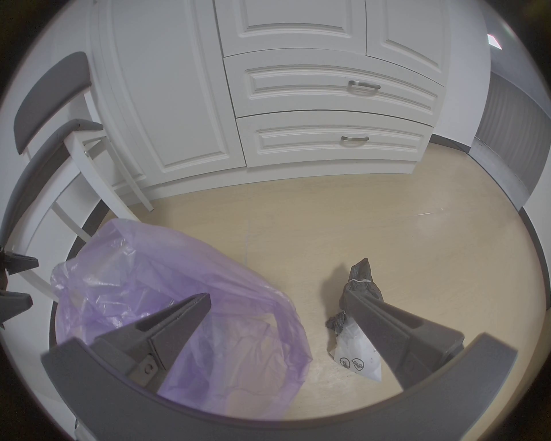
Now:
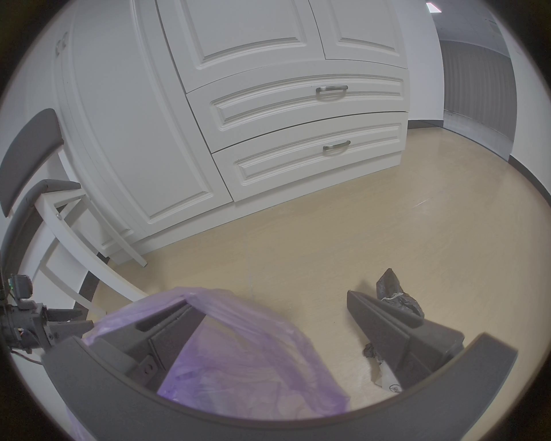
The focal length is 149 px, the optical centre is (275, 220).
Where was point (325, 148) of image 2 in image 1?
[343, 138]
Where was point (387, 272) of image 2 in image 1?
[363, 261]
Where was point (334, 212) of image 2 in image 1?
[335, 199]
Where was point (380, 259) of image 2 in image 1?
[363, 250]
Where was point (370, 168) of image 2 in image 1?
[382, 168]
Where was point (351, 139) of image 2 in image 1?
[370, 137]
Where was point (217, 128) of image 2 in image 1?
[247, 95]
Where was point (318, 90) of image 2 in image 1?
[350, 82]
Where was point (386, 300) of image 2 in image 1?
[355, 281]
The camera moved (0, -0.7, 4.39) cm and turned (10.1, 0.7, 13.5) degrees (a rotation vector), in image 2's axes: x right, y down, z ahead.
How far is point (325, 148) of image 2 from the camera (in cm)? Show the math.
Match in image 1: (343, 138)
Lens distortion: too large to triangulate
Estimated depth ≈ 45.0 cm
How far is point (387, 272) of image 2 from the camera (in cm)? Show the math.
Match in image 1: (363, 261)
Lens distortion: too large to triangulate
Estimated depth ≈ 21.8 cm
